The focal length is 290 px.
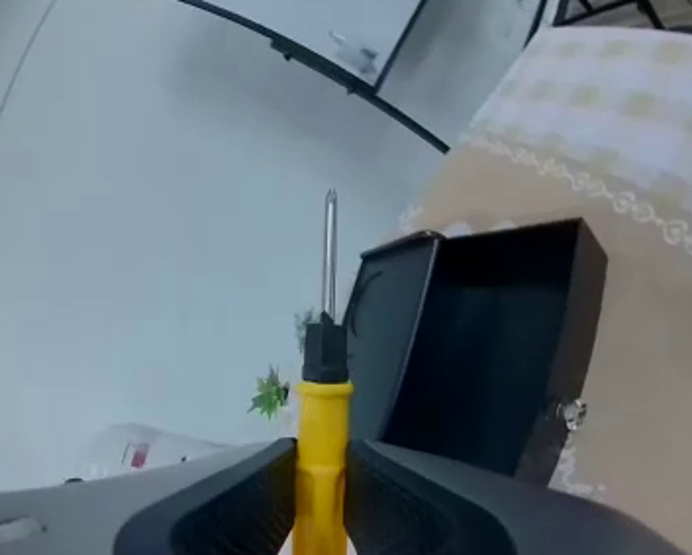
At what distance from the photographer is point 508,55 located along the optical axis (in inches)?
44.59

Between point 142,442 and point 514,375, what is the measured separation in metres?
1.499

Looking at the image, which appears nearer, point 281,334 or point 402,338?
point 402,338

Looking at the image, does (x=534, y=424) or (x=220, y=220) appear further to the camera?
(x=220, y=220)

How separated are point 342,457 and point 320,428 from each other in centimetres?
1.4

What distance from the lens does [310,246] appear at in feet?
3.818

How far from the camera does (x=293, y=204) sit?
43.38 inches

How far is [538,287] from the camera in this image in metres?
0.222

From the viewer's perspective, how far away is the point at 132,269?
977mm

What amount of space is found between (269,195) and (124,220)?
1.819ft

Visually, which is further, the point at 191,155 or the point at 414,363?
the point at 191,155

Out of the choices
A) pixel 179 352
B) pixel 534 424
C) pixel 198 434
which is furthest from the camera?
pixel 198 434

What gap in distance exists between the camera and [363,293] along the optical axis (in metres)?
0.362

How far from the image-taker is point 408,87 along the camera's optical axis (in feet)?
3.515

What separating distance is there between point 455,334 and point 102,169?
1230mm

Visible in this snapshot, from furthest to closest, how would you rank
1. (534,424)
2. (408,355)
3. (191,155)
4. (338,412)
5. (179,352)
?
(179,352) → (191,155) → (408,355) → (534,424) → (338,412)

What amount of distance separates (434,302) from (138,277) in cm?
113.8

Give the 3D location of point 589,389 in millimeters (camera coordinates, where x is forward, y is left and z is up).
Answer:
(158, -162, -71)

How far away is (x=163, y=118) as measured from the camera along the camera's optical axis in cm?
88.6

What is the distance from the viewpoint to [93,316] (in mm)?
960

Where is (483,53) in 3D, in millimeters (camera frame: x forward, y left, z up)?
(1103, -614, 998)

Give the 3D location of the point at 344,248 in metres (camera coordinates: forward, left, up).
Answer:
(1.206, 0.008, 0.121)

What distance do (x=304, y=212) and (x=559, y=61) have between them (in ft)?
3.088
